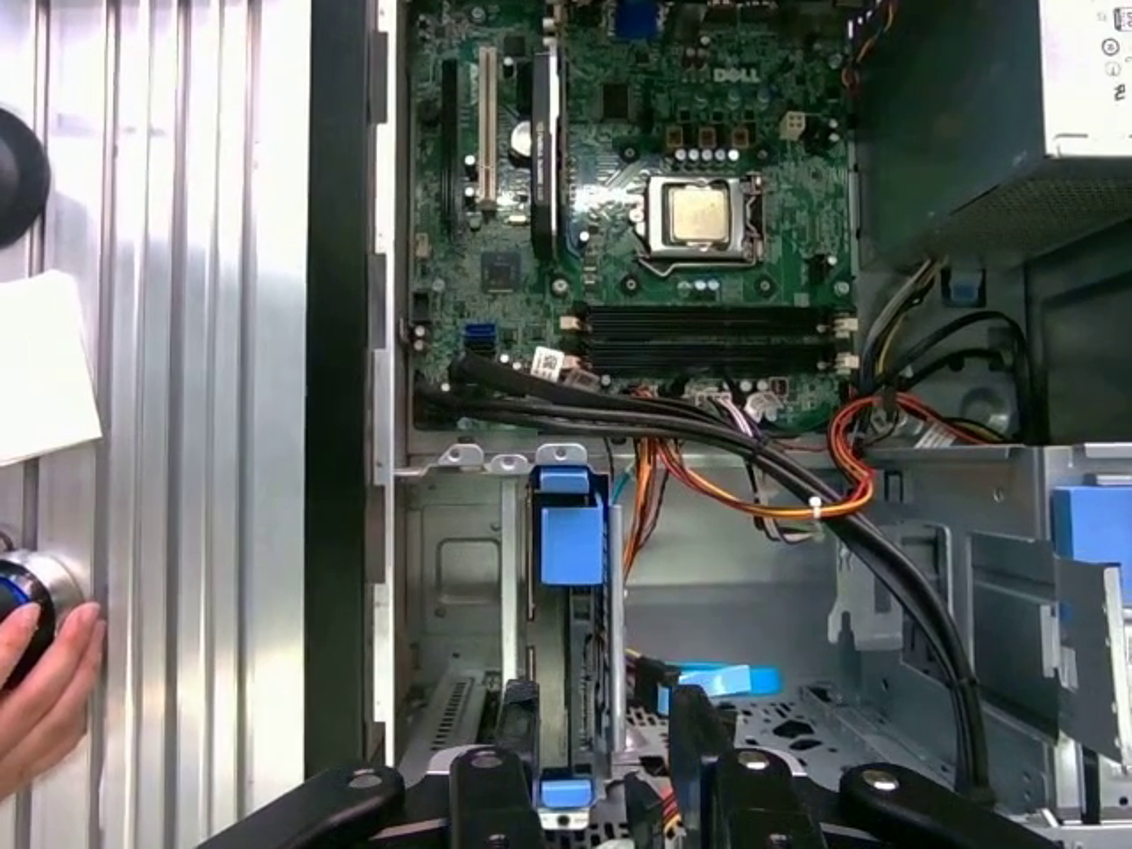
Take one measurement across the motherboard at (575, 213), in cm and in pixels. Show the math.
Physical span ≈ 24.3 cm
Endpoints: (413, 212), (848, 215)
Apparent span = √((848 − 413)² + (215 − 212)²) = 435 px
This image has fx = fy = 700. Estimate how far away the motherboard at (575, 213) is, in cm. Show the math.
Distance = focal length × physical span ÷ apparent span = 700 × 24.3 ÷ 435 = 39.1 cm
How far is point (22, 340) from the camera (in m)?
0.385
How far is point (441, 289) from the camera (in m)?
0.380
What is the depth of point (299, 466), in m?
0.390
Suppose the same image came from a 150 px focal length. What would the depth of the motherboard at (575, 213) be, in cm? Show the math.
Distance = focal length × physical span ÷ apparent span = 150 × 24.3 ÷ 435 = 8.4 cm
